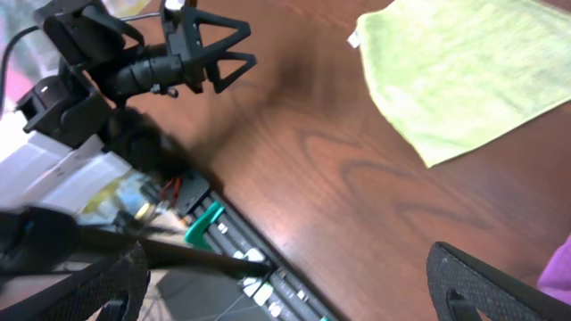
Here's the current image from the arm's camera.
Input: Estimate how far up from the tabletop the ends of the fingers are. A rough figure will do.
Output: 323 mm.
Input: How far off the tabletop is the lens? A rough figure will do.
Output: 418 mm.
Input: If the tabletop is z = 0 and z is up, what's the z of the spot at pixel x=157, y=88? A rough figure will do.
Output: 189 mm.
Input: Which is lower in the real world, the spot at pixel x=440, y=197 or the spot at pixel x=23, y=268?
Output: The spot at pixel x=440, y=197.
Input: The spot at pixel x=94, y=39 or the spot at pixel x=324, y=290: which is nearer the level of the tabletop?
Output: The spot at pixel x=324, y=290.
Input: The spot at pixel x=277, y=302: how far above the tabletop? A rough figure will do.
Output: 18 mm.
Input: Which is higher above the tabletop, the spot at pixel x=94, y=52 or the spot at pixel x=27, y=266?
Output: The spot at pixel x=27, y=266.
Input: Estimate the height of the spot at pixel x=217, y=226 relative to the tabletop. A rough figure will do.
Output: 18 mm.
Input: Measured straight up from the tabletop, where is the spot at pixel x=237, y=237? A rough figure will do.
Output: 19 mm.
